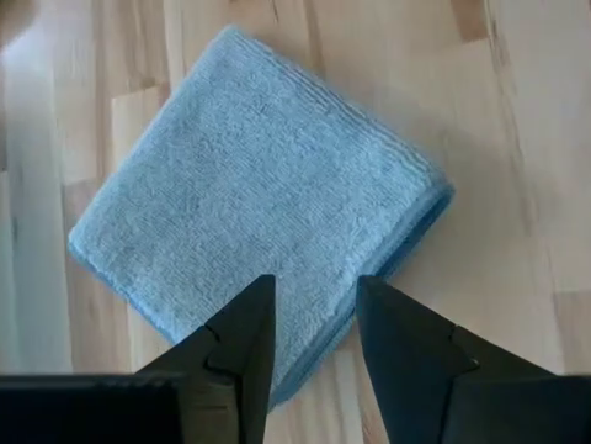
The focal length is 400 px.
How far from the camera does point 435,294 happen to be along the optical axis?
0.197m

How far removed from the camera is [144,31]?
0.825ft

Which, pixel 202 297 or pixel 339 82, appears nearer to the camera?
pixel 202 297

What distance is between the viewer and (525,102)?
0.194 meters

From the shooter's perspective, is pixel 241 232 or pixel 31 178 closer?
pixel 241 232

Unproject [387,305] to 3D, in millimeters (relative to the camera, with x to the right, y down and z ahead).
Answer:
(19, 18, 85)

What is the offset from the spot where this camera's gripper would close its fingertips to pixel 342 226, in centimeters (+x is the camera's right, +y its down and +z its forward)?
(1.3, -1.8, 6.5)

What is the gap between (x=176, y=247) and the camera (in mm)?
194

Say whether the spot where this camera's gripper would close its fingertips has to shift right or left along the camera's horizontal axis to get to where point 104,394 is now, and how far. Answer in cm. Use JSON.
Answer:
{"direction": "left", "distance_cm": 2.4}

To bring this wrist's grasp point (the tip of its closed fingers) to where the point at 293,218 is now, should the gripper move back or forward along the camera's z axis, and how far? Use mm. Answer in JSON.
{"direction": "forward", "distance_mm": 71}

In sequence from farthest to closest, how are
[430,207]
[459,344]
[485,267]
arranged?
[485,267], [430,207], [459,344]

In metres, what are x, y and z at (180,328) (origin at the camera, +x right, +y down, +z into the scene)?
(-0.056, 0.051, 0.191)

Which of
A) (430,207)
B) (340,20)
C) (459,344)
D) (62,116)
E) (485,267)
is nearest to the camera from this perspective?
(459,344)

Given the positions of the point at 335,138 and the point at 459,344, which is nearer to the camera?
the point at 459,344

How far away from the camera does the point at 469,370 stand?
5.9 centimetres

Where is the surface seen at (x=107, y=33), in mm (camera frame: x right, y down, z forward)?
(-124, -124, 258)

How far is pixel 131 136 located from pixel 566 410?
0.841ft

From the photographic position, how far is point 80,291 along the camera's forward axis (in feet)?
0.816

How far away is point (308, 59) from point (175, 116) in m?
0.081

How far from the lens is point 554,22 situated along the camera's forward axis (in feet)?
0.635

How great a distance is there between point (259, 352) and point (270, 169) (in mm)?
123

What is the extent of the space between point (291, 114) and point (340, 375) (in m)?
0.133

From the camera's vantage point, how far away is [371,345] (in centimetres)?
9.2

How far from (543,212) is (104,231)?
216 millimetres

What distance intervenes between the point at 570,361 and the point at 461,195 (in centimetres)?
8.9

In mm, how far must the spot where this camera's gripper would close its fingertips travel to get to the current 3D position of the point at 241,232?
85

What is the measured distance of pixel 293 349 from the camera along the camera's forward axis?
0.175 m
